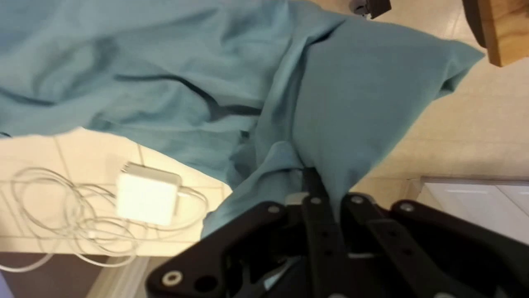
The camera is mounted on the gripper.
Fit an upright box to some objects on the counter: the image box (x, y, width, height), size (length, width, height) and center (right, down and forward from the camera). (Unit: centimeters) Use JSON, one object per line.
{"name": "white power adapter", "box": [117, 163, 65, 63], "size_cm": [8.1, 7.9, 3.1], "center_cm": [-16.6, 6.5, 44.0]}

